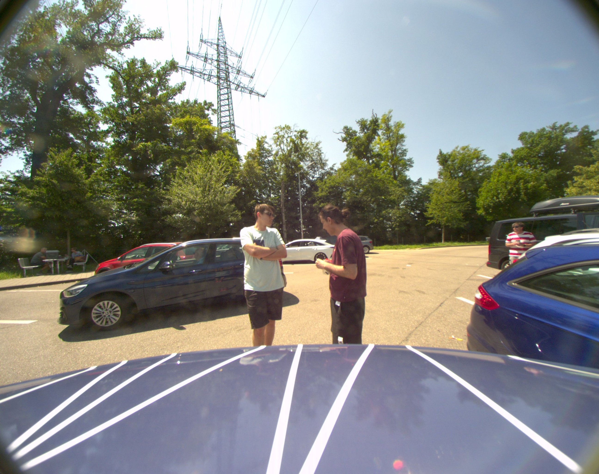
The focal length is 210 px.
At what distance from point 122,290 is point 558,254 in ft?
23.9

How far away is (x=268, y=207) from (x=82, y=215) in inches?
592

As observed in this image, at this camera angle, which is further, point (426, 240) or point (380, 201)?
point (426, 240)

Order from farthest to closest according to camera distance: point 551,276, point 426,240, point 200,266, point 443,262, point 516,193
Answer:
point 426,240, point 516,193, point 443,262, point 200,266, point 551,276

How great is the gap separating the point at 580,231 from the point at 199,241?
23707 mm

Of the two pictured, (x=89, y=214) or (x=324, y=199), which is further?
(x=324, y=199)

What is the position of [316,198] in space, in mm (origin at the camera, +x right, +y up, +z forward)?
(1981, 5312, 27132)

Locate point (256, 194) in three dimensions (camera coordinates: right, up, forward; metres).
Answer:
(-5.54, 5.67, 26.65)

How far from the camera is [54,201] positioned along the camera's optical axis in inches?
434

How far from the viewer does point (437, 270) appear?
942 centimetres

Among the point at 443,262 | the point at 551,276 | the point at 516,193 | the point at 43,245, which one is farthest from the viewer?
the point at 516,193

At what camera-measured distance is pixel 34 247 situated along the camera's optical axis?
1590cm

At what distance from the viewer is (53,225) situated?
11.5m

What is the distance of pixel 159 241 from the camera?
21.0 m

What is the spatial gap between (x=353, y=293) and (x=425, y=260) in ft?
42.9

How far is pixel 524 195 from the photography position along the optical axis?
920 inches

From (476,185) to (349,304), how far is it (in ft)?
167

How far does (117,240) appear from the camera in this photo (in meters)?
18.7

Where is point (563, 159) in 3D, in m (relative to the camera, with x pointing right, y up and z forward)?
(55.72, 16.88, 44.56)

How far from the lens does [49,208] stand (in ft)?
36.8

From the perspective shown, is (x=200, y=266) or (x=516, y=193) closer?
(x=200, y=266)

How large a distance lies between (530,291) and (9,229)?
92.9ft

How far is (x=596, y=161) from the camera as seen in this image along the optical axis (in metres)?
14.0
